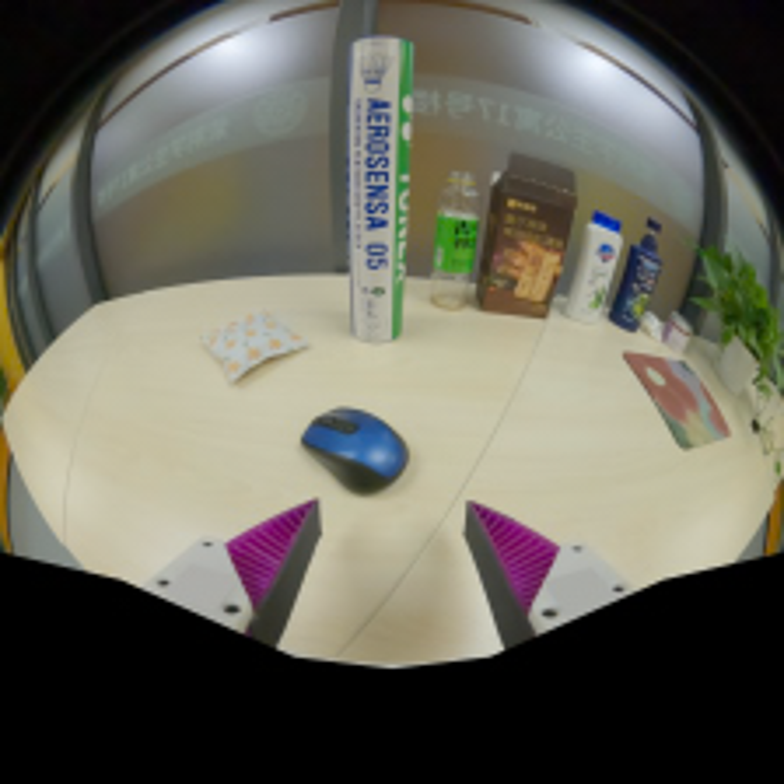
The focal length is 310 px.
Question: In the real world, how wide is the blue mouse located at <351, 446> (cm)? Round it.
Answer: 5 cm

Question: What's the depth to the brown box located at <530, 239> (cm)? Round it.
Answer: 36 cm

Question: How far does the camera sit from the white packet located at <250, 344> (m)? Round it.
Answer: 0.33 m

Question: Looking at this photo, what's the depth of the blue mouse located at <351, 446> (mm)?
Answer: 226 mm

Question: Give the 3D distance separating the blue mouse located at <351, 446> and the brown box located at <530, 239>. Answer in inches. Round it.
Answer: 14 in

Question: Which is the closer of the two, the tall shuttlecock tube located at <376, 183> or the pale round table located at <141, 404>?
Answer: The tall shuttlecock tube

